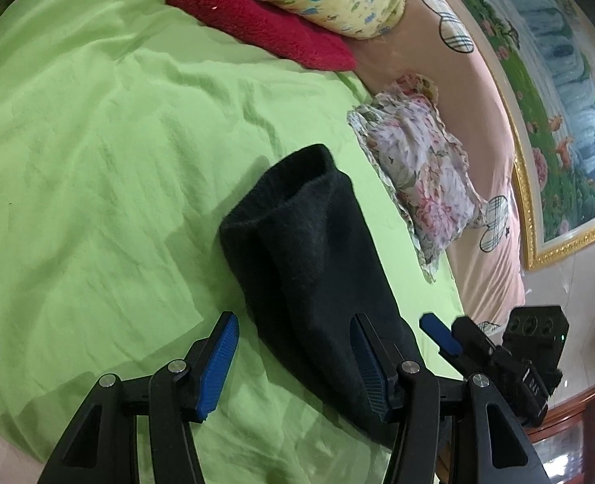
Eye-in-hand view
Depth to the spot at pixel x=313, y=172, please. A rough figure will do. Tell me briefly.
174 mm or so.

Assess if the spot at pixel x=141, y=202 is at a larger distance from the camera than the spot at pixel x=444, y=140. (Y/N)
N

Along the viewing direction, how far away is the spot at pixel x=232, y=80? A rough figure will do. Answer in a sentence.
That's 179 mm.

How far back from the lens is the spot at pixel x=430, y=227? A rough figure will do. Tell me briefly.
587 mm, roughly.

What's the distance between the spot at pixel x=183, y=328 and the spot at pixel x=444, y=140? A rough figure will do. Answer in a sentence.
I get 693 mm.

